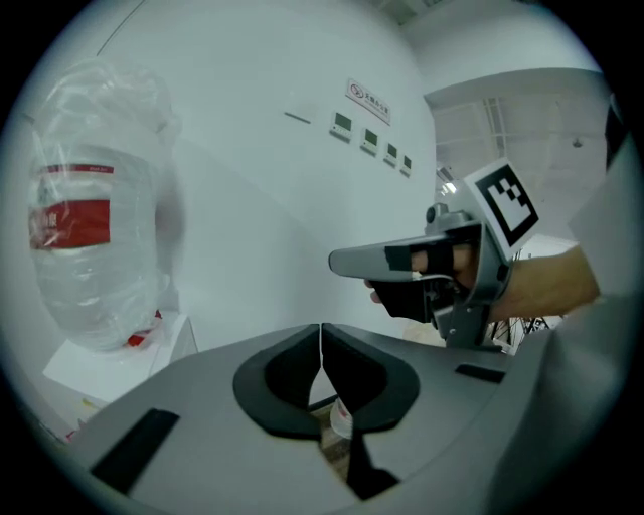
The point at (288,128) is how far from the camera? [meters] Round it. 0.34 m
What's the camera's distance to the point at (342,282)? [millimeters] 545 mm
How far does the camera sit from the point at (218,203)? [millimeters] 309 mm
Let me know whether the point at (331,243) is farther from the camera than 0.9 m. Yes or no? no
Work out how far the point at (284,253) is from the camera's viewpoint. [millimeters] 417 mm
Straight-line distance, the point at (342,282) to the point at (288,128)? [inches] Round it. 20 in
